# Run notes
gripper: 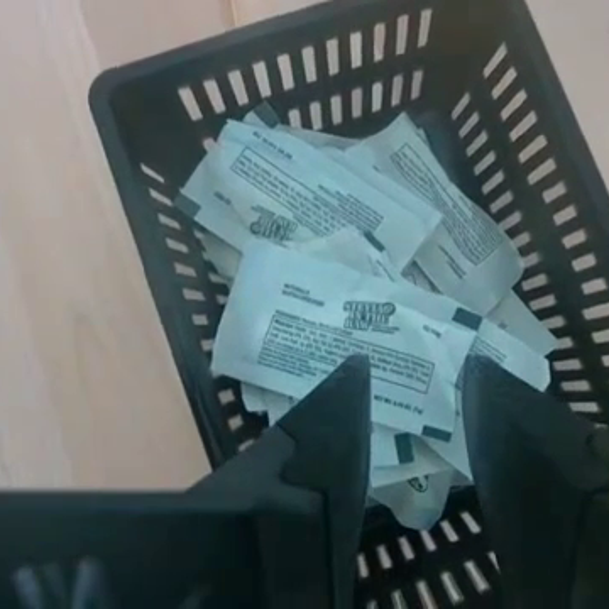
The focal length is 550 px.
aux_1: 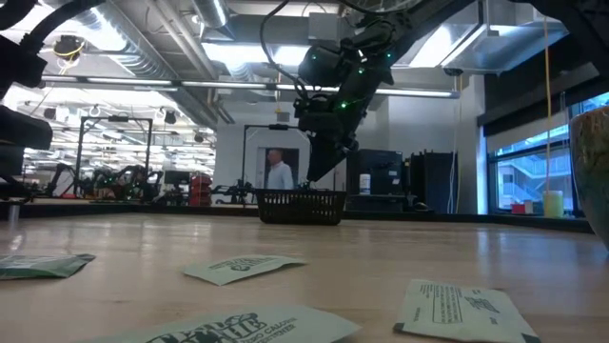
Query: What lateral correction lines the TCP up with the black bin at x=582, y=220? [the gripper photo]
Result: right 5 cm
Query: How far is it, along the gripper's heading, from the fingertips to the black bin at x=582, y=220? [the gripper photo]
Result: approximately 5 cm
